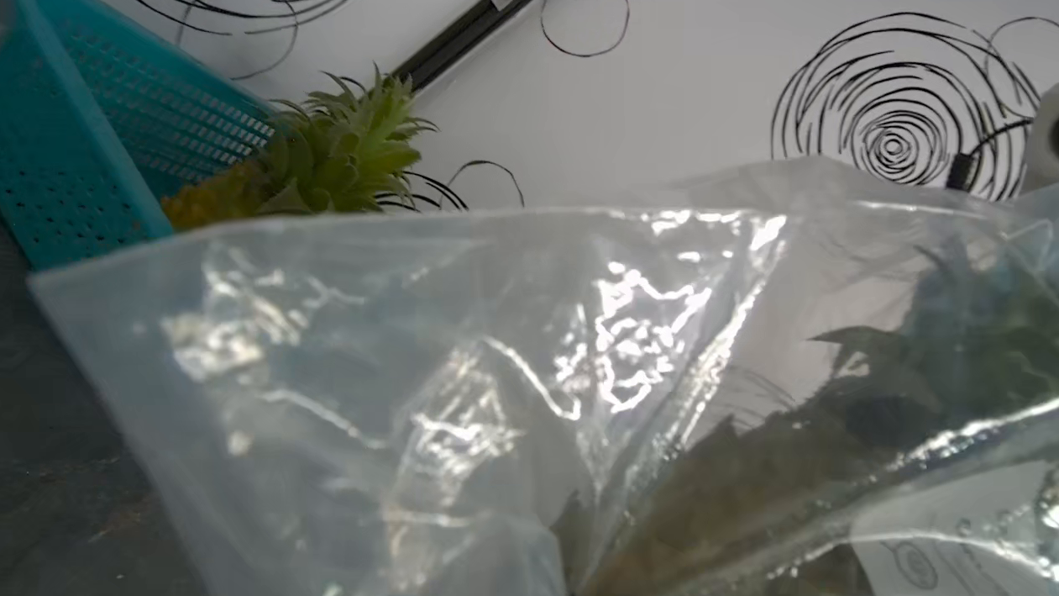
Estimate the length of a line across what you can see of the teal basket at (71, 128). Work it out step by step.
True size ~ 16.3 cm
Edges: (16, 240), (145, 30)
Size in pixels = sqrt((145 - 16)**2 + (240 - 30)**2) = 246 px
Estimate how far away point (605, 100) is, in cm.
75.4
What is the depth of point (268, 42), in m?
0.591
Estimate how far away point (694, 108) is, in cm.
73.8
